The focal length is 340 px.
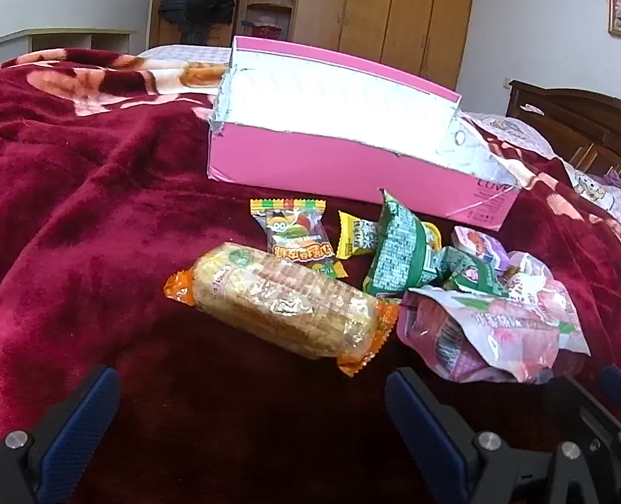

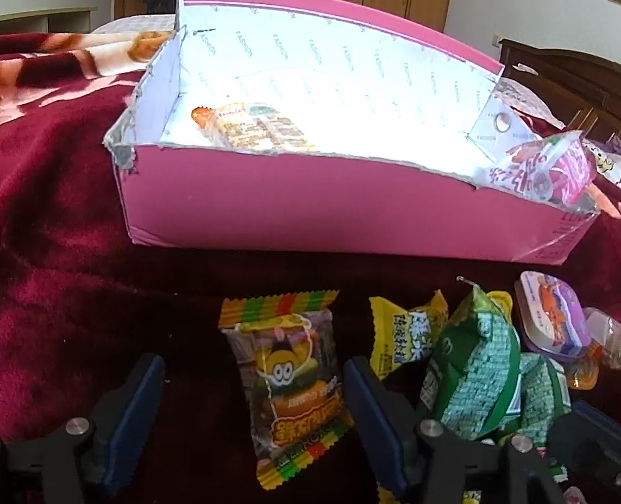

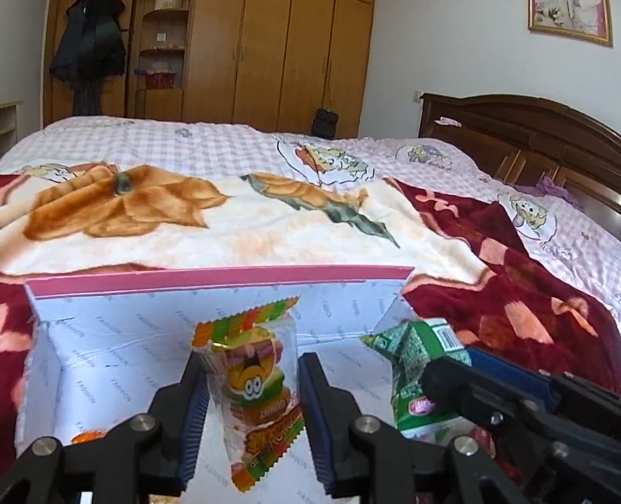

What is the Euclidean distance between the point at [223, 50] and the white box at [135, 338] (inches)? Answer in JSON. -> {"result_in": 108.4}
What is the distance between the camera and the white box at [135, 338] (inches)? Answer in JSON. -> {"result_in": 7.9}
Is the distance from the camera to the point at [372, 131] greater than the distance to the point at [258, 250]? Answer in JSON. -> {"result": true}
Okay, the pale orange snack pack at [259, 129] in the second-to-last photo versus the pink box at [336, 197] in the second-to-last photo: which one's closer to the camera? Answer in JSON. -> {"result": "pink box"}
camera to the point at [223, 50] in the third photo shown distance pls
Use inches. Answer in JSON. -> {"result_in": 90.2}
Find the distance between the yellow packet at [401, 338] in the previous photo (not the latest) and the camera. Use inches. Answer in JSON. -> {"result_in": 4.9}
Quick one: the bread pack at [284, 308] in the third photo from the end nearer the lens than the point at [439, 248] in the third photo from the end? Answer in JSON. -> {"result": true}
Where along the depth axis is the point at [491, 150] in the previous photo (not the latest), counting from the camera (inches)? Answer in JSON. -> {"result_in": 10.7}
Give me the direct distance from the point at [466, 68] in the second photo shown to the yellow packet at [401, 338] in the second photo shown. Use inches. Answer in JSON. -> {"result_in": 9.8}
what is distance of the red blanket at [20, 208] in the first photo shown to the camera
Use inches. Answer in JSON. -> {"result_in": 6.1}
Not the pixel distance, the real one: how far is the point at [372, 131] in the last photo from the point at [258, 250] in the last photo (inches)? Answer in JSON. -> {"result_in": 106.5}
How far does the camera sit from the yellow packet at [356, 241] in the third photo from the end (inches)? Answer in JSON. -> {"result_in": 8.8}
